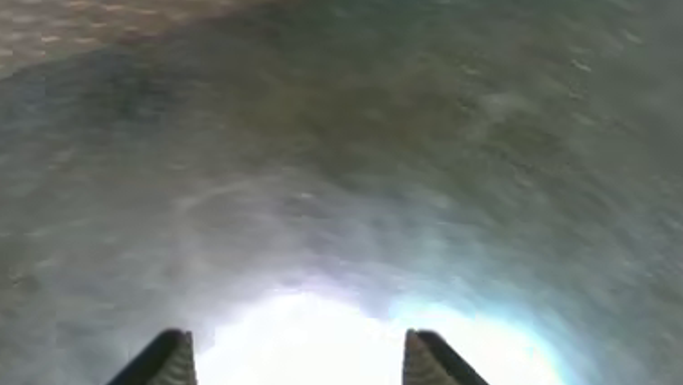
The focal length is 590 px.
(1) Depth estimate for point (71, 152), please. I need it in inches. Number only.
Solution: 12.4
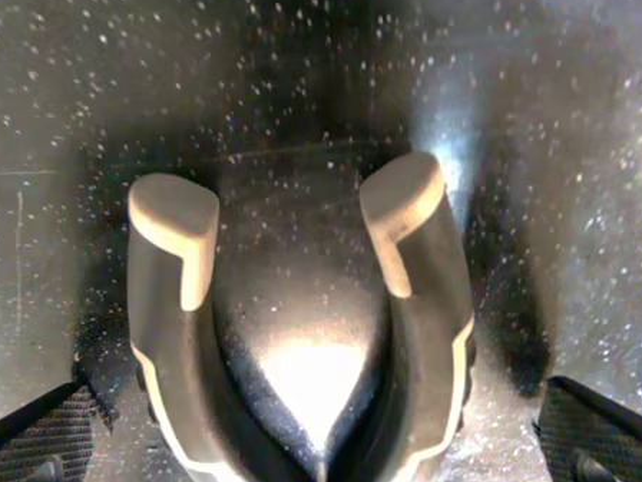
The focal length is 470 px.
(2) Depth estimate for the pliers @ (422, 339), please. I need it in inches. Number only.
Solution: 2.8
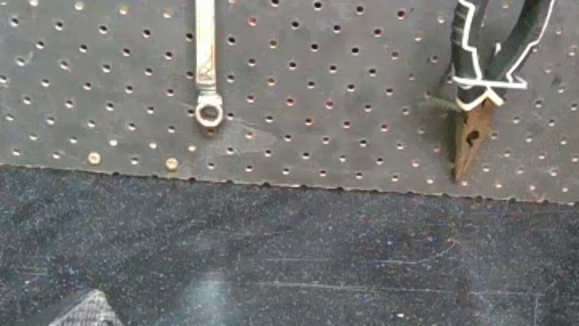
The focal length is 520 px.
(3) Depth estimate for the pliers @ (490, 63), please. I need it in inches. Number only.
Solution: 12.0
